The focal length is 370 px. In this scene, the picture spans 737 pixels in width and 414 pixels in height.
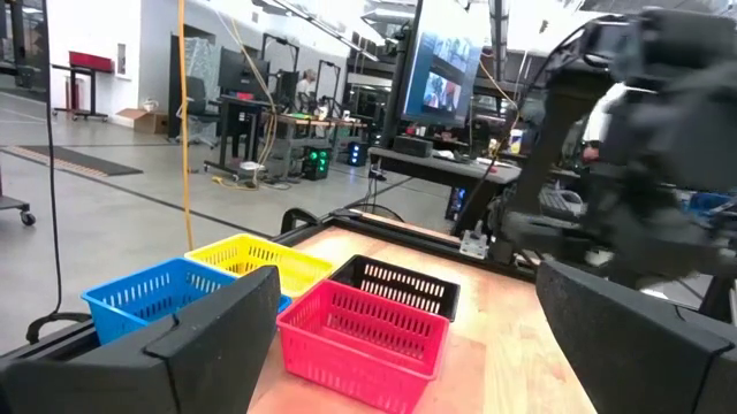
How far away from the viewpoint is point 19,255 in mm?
1900

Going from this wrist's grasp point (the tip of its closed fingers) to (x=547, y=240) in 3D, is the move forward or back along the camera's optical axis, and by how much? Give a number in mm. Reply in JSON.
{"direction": "forward", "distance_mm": 208}

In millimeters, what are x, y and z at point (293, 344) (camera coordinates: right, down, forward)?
(-70, 120, 334)

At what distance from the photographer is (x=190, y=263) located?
1.346ft

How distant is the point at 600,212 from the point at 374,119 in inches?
183.78

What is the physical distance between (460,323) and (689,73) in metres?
0.369

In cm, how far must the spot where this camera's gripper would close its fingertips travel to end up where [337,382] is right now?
26.4

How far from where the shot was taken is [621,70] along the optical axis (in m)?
0.300

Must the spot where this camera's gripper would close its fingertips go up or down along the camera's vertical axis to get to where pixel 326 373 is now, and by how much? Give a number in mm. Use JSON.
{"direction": "down", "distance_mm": 127}

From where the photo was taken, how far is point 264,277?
0.096m

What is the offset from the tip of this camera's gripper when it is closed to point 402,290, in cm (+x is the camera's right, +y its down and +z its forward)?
(3.3, 9.2, 40.9)

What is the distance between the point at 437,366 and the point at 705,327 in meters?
0.276

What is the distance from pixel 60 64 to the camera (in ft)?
15.434

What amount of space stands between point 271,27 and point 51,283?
3.896m

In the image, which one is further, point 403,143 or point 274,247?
point 403,143

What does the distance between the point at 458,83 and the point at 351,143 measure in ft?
11.725

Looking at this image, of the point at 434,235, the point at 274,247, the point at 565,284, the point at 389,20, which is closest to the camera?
the point at 565,284

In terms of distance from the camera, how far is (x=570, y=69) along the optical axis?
0.516 m

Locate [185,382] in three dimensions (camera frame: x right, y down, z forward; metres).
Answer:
(-0.032, 0.030, 0.064)

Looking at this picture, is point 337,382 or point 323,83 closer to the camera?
point 337,382

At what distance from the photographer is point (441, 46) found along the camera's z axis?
1258mm

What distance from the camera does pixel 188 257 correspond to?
42.5 centimetres

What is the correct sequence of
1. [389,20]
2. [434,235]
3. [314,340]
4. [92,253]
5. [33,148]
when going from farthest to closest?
[389,20]
[33,148]
[92,253]
[434,235]
[314,340]

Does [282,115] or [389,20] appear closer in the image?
[282,115]

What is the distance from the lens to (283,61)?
184.32 inches

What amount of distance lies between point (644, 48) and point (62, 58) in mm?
6308

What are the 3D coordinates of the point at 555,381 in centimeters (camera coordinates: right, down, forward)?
(21.0, 19.5, 42.3)
